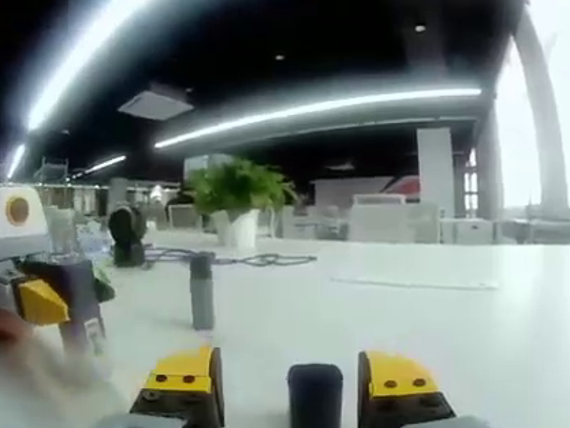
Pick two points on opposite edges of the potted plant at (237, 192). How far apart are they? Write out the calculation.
Actual size: about 25.4 cm
Edges: (213, 221), (260, 166)
Size in pixels = sqrt((260 - 213)^2 + (221 - 166)^2) = 72 px
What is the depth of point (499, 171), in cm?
346.0
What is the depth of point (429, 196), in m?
4.88
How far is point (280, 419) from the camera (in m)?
0.14
